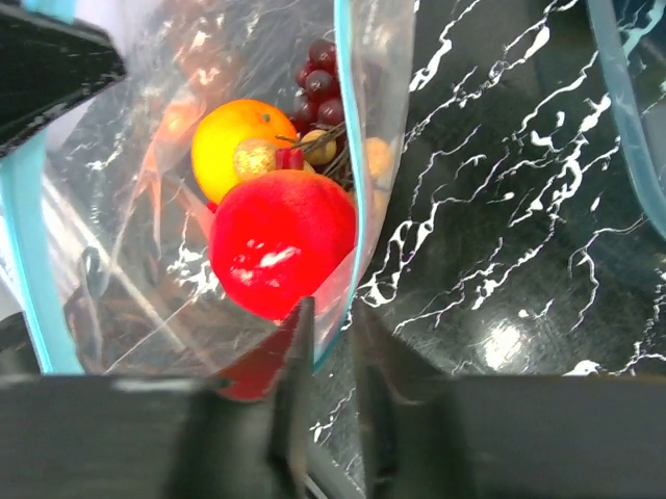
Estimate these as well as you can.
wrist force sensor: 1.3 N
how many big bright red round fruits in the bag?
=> one
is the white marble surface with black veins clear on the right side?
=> it's black with white veins, not white with black
Between the point at pixel (282, 255) and the point at (378, 269), which is at greater depth?
=> point at (378, 269)
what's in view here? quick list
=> clear bag with blue edges, round fruit, dark grapes, black marbled surface, gripper
How far back from the lens is the point at (220, 367) (centimetres)? No need to be exact. Leave out the unit.
=> 38
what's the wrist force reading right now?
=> The wrist force sensor reads 1.3 N.
